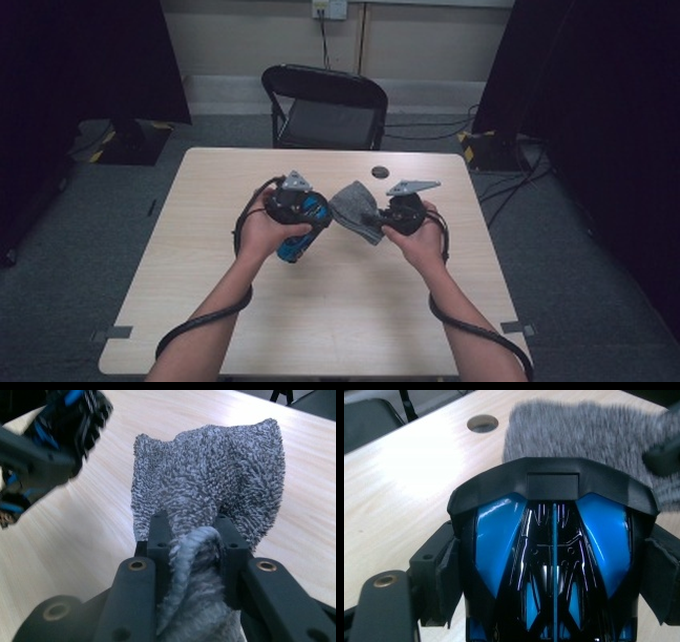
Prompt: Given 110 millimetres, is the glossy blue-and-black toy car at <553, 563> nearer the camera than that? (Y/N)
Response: Y

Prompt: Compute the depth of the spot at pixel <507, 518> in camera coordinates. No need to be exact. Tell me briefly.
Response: Around 72 millimetres.

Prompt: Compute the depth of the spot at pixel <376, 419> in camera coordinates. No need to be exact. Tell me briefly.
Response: Depth: 764 millimetres.

